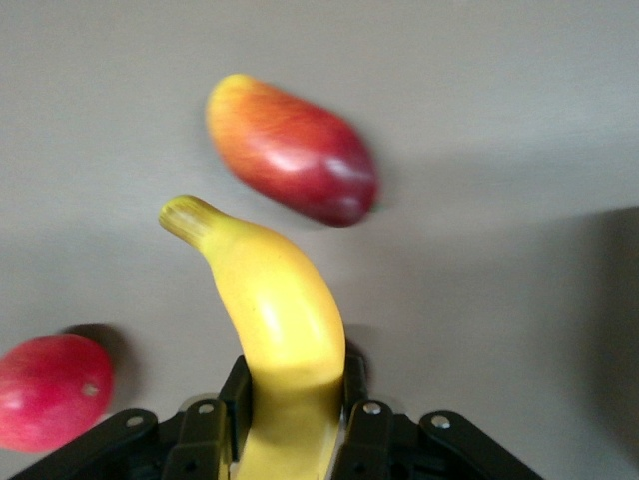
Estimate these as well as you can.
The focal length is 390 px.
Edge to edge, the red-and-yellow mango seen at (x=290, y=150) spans 0.060 meters.
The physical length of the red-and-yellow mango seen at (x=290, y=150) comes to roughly 0.115 meters.
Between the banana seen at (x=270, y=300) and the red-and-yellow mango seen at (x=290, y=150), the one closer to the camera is the banana.
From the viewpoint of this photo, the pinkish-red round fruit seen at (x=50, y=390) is 0.242 meters away.
